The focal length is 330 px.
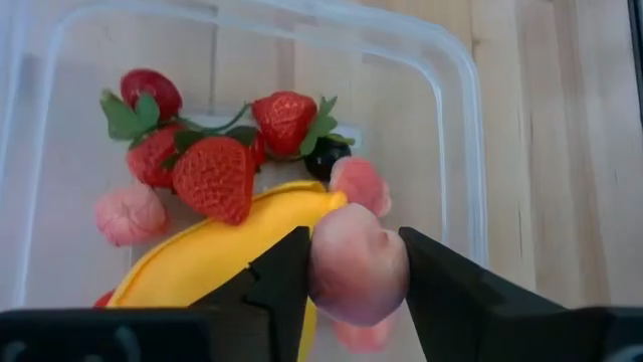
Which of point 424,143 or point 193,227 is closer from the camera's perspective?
point 193,227

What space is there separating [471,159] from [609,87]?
0.16 metres

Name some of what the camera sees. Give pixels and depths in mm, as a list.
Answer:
- pink fruit [358, 263]: 87 mm
- tupperware [457, 151]: 198 mm

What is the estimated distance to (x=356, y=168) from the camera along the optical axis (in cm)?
15.8

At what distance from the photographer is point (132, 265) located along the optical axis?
0.14 metres

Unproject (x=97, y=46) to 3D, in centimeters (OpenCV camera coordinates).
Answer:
(-9.8, -6.0, 13.9)

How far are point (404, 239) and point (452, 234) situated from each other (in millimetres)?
109

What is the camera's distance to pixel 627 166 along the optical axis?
0.25 meters

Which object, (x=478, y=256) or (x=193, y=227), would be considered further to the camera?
(x=478, y=256)

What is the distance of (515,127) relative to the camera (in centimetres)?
21.8

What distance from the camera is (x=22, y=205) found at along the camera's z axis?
0.12 metres

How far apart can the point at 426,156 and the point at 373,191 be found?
0.166ft

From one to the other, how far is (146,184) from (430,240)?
11.4cm

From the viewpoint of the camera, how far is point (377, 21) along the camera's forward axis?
7.43 inches

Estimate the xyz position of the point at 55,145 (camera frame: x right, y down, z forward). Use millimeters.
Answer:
(-109, -16, 130)

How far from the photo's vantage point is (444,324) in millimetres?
72

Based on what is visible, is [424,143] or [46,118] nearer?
[46,118]

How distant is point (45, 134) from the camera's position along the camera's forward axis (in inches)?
5.11
